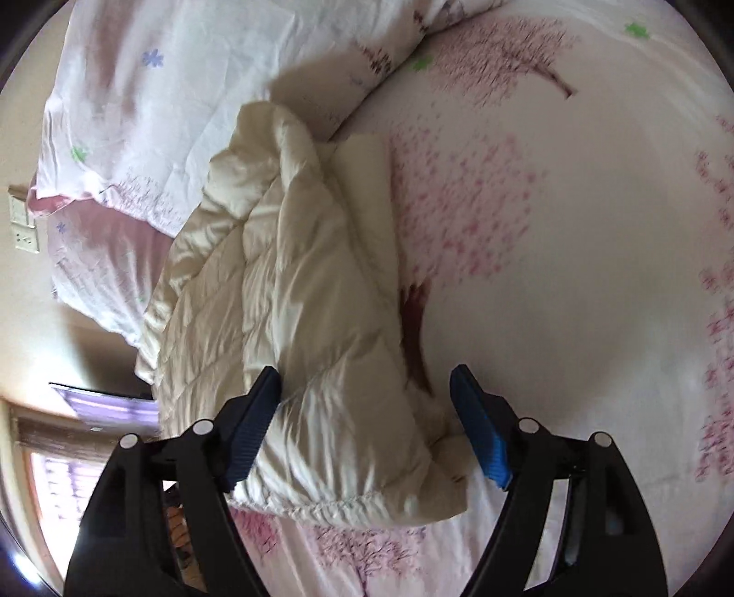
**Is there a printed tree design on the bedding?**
Yes, the bedding is printed with a tree design.

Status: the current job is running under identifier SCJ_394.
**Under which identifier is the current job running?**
Identifier SCJ_394.

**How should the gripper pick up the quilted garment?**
The gripper should pinch a thick fold of the fabric gently and lift it slowly so that the material is neither snagged nor torn.

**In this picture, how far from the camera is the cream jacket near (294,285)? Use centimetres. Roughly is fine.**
The cream jacket near (294,285) sits about 12 cm away.

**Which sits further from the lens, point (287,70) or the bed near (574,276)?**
Point (287,70) is the more distant one.

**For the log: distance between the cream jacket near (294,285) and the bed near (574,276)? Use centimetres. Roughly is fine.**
About 12 cm apart.

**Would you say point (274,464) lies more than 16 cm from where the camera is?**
nope

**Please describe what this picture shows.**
The picture shows a folded, cream-coloured quilted garment lying on a bed with tree-patterned bedding and matching pillows, with the dark fingers of a gripper in the foreground.

